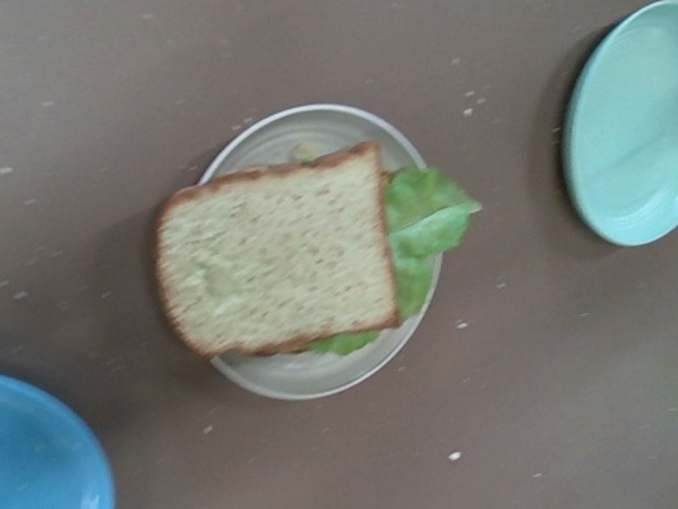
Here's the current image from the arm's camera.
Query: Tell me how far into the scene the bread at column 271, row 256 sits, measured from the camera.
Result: The camera is 36.5 centimeters from the bread at column 271, row 256.
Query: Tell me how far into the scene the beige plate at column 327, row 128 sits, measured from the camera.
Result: The camera is 39.6 centimeters from the beige plate at column 327, row 128.
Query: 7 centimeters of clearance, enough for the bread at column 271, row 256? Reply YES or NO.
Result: NO.
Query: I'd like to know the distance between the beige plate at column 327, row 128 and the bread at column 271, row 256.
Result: Around 10.1 centimeters.
